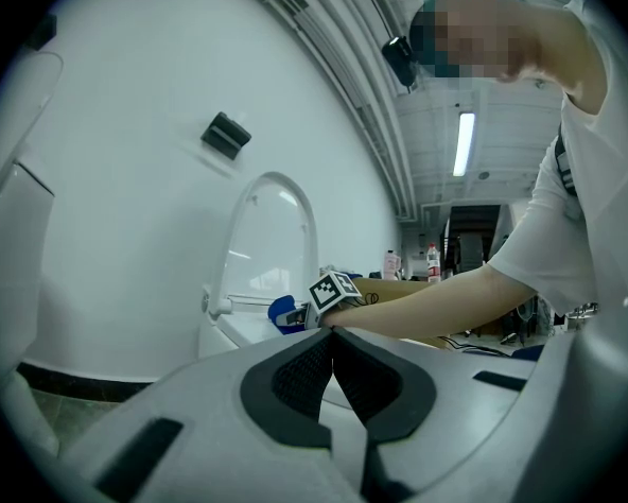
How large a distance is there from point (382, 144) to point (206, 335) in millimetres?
2656

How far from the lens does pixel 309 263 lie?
0.677m

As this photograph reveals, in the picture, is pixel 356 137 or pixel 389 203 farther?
pixel 389 203

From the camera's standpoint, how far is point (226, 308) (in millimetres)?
361

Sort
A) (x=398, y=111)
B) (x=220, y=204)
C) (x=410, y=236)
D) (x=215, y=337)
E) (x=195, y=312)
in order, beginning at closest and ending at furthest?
(x=215, y=337)
(x=195, y=312)
(x=220, y=204)
(x=398, y=111)
(x=410, y=236)

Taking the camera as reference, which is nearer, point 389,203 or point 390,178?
point 390,178

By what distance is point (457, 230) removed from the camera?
10.035 feet

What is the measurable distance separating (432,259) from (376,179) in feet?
6.281

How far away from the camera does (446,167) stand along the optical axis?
2091 millimetres

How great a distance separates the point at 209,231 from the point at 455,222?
4580 millimetres

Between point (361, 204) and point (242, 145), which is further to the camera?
point (361, 204)

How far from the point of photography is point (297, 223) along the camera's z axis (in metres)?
0.680

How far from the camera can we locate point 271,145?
2.484 ft

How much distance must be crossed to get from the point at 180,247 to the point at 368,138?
7.280ft

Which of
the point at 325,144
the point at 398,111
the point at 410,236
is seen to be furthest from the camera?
the point at 410,236

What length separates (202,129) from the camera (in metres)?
0.482

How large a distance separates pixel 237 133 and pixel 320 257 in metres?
0.873

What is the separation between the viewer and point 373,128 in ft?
5.642

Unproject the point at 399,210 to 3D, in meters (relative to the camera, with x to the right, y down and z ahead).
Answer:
(1.986, -0.958, 3.385)

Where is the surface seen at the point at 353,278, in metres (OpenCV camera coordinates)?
(0.228, 0.157, 0.899)

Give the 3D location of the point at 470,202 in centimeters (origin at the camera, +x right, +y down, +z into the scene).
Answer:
(331.2, -105.3, 245.1)

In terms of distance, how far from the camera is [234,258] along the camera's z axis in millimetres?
440

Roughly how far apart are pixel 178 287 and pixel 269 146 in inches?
30.39
